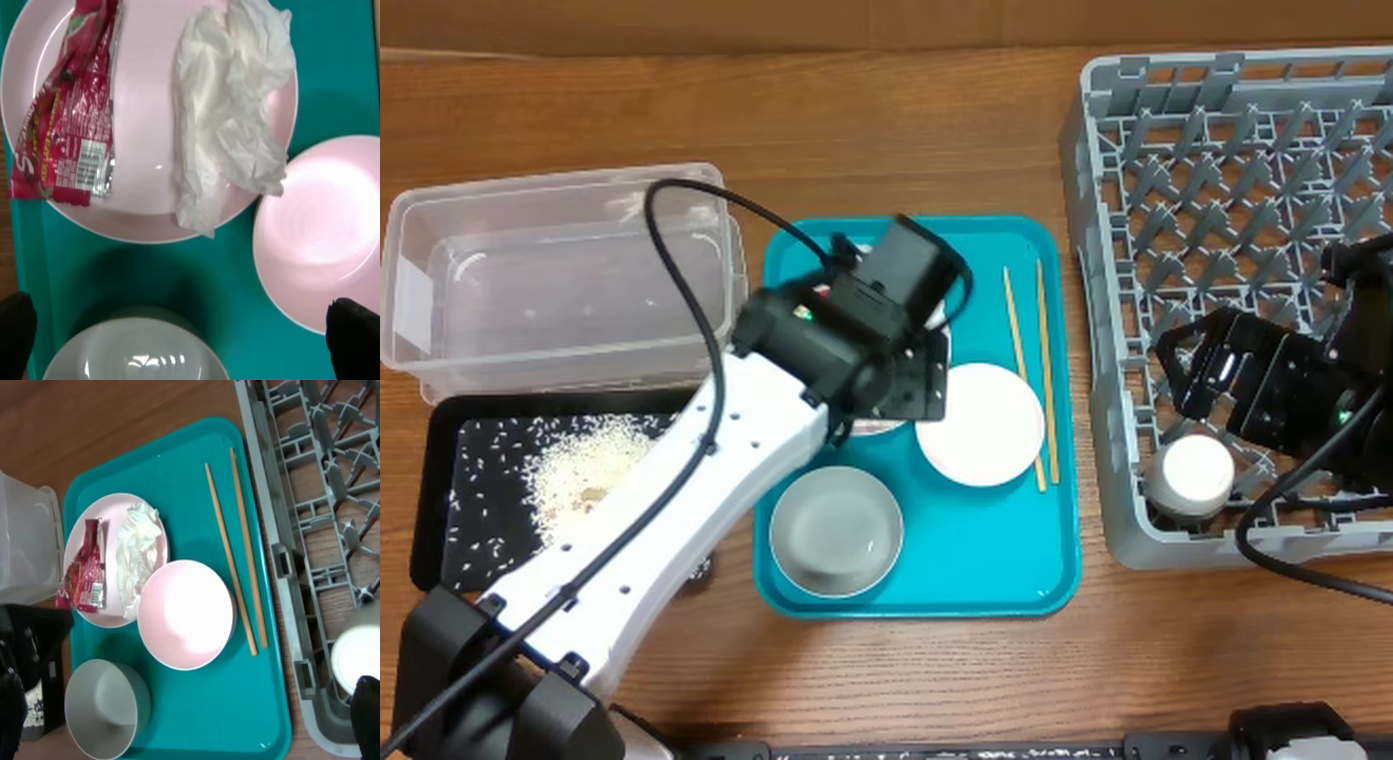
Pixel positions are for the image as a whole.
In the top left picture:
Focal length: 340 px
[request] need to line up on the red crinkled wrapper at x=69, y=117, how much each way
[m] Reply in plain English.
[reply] For the TCP to aim directly at the red crinkled wrapper at x=69, y=117, the required in-plane correction is 0.07 m to the left and 0.02 m up.
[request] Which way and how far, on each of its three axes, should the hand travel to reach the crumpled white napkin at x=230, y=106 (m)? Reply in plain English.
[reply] I can touch the crumpled white napkin at x=230, y=106 with my fingertips by moving 0.03 m to the right, 0.03 m up and 0.13 m forward.
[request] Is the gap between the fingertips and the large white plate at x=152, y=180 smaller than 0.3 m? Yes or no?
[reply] Yes
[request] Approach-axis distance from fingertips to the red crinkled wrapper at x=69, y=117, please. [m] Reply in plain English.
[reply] Measured along the approach axis, the fingertips are short of the red crinkled wrapper at x=69, y=117 by 0.15 m.
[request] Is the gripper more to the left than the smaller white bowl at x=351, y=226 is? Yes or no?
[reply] Yes
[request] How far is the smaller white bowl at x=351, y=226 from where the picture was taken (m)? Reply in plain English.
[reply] In camera coordinates, the smaller white bowl at x=351, y=226 has a depth of 0.24 m.
